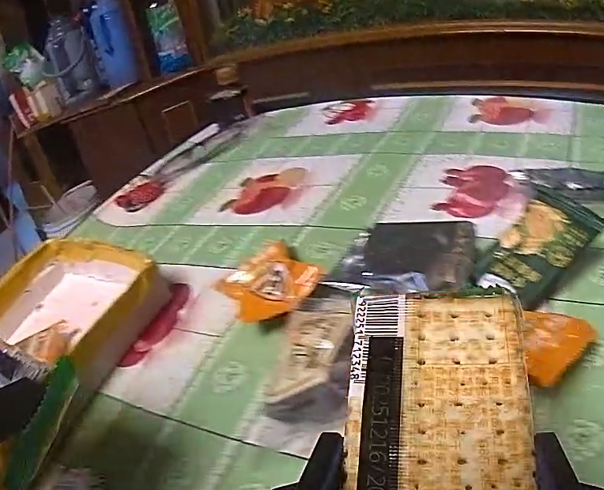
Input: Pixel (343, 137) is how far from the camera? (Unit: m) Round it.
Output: 0.55 meters.
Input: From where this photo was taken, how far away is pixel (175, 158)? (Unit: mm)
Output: 595 millimeters.
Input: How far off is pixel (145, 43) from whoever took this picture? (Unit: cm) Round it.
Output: 153 centimeters.
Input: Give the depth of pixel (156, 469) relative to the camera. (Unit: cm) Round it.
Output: 24 centimeters.
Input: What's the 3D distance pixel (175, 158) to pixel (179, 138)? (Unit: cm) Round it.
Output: 106 centimeters.
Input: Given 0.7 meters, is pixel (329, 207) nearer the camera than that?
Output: Yep.
